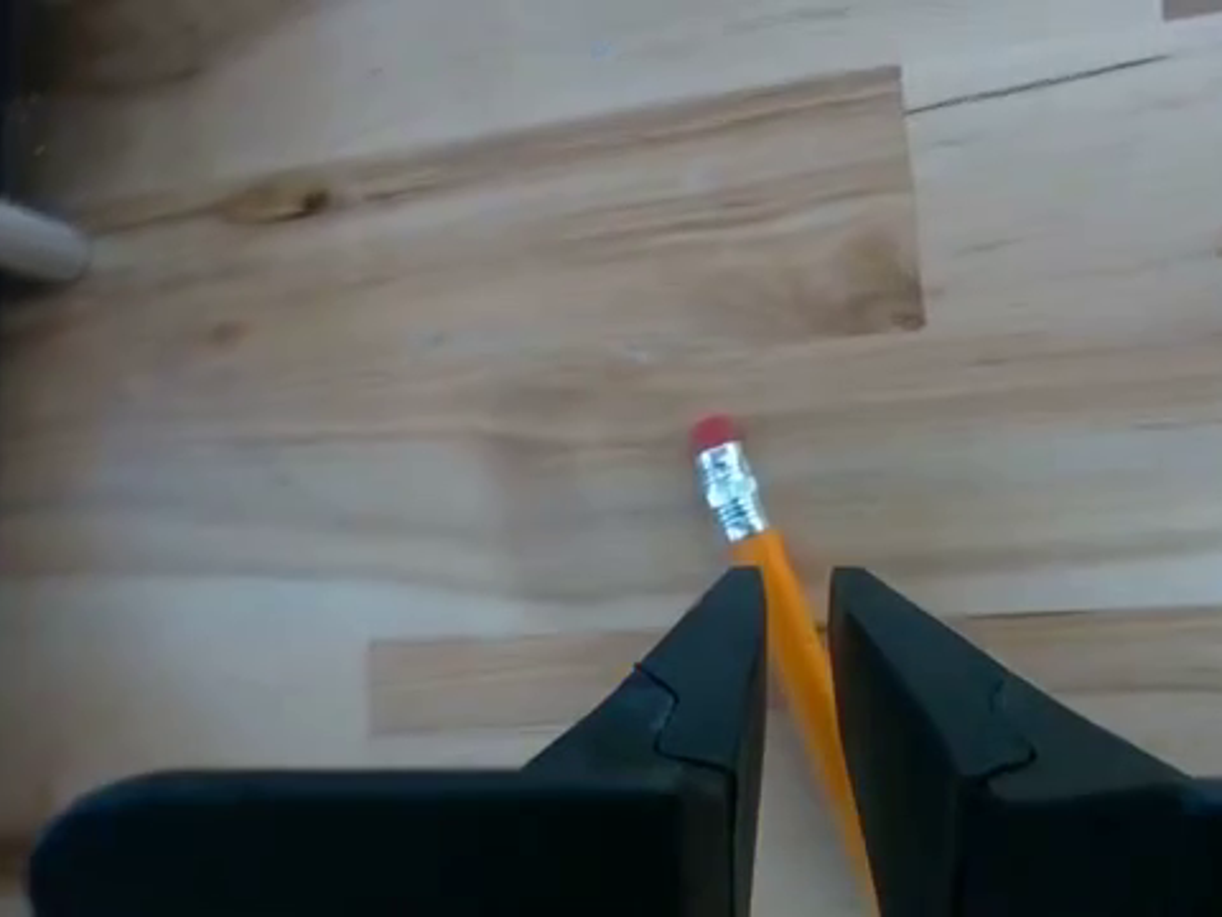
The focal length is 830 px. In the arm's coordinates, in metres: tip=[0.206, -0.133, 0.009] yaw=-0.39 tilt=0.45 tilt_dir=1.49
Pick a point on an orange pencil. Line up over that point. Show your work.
Orange pencil: at (800, 658)
Going straight down, the gripper lands at: (815, 595)
Offset right in the picture ≈ -0.002 m
Offset up in the picture ≈ -0.011 m
Picture right, in the arm's axes = (cos(yaw), sin(yaw)) = (cos(-0.39), sin(-0.39)) = (0.925, -0.380)
Picture up, in the arm's axes = (-sin(yaw), cos(yaw)) = (0.380, 0.925)
Move = offset right × picture right + offset up × picture up = -0.002 × (0.925, -0.380) + (-0.011) × (0.380, 0.925) = (-0.006, -0.009) m
New position = tip + move = (0.206, -0.133) + (-0.006, -0.009) = (0.200, -0.142) m
Length of the move = √((-0.006)² + (-0.009)²) = 0.011 m
Lined up already (within 0.02 m)? 0.011 < 0.02, so yes
